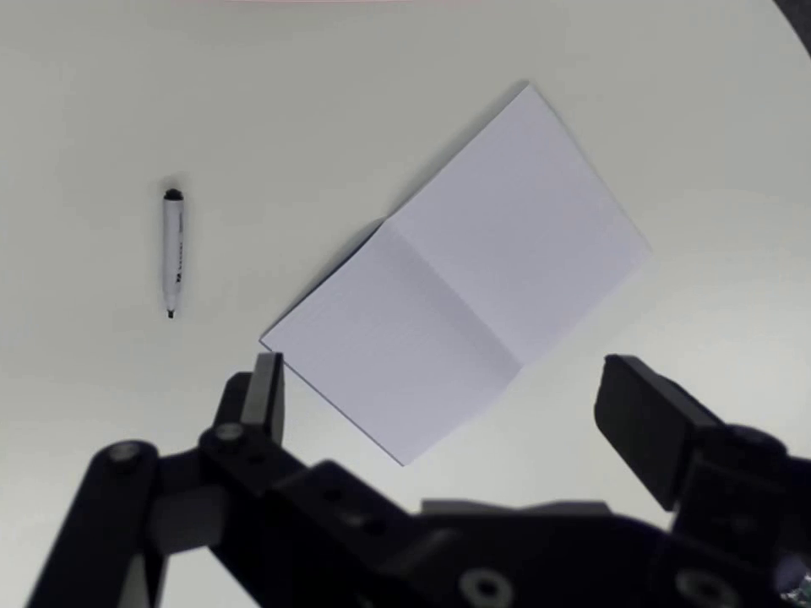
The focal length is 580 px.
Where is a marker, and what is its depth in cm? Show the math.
Position in the image: (173, 197)
Opposite edges: (172, 317), (173, 188)
Size in the image = √((173 − 172)² + (317 − 188)²) = 129 px
Real size ≈ 12.2 cm
Distance from the camera = focal length × real size ÷ size in the image = 580 × 12.2 ÷ 129 = 54.9 cm
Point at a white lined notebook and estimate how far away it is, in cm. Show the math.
Position in the image: (511, 243)
Opposite edges: (337, 408), (591, 168)
Size in the image = √((591 − 337)² + (408 − 168)²) = 349 px
Real size ≈ 34.5 cm
Distance from the camera = focal length × real size ÷ size in the image = 580 × 34.5 ÷ 349 = 57.3 cm
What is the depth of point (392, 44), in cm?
49.5
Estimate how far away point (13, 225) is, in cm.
50.9
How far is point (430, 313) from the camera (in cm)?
58.5
